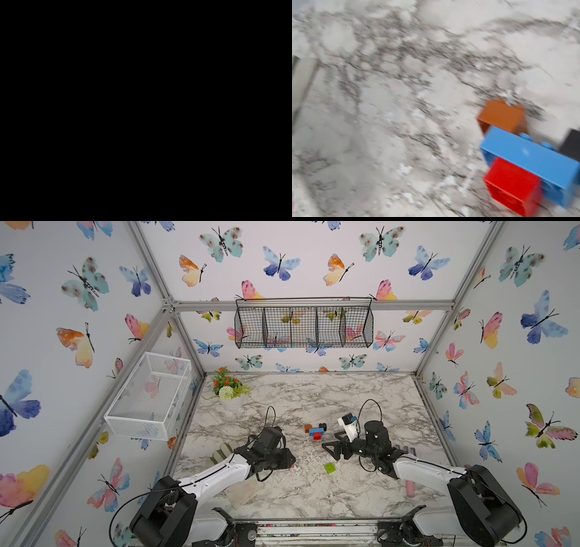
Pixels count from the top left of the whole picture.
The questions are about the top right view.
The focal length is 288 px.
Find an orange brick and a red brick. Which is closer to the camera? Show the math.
Orange brick: pixel (501, 116), depth ≈ 21.6 cm
Red brick: pixel (514, 187), depth ≈ 18.4 cm
Compare the depths: 18.4 < 21.6
Answer: red brick
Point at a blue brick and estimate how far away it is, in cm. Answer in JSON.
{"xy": [531, 163], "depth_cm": 18.6}
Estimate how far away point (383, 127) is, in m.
0.31
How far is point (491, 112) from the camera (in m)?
0.22
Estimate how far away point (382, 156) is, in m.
0.29
